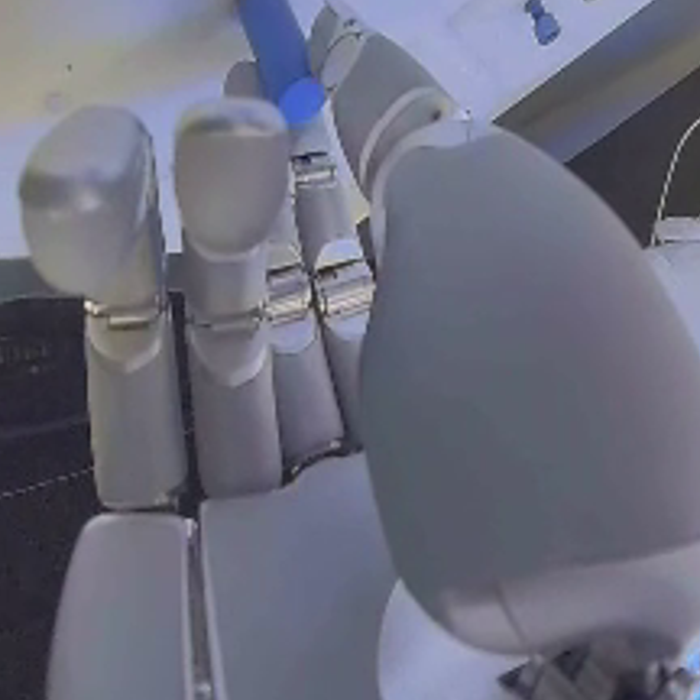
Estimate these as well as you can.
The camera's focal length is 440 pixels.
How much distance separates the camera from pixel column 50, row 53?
approximately 116 millimetres

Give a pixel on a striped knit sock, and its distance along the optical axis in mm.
no striped knit sock in this image

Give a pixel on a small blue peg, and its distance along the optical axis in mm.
column 273, row 50, 111 millimetres

